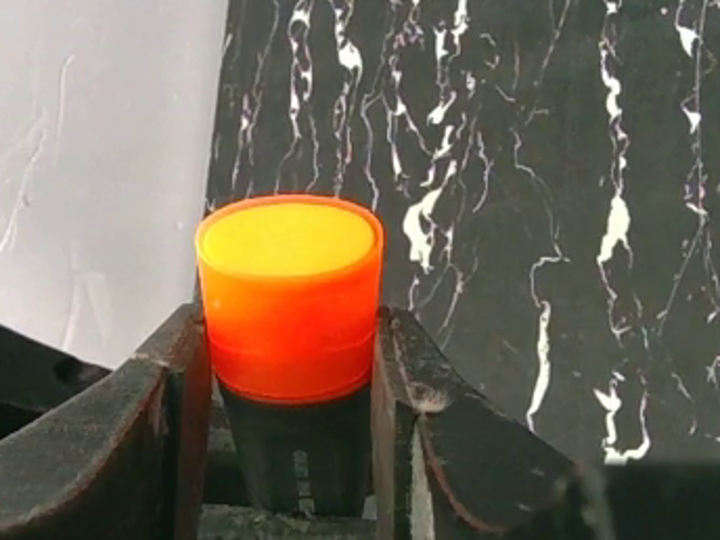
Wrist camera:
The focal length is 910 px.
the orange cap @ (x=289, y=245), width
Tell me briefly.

A gripper closing on the orange cap @ (x=289, y=245) needs an opening of about 2.7 cm.

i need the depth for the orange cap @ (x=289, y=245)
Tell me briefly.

Along the camera's viewing axis, the orange cap @ (x=289, y=245) is 13.8 cm out.

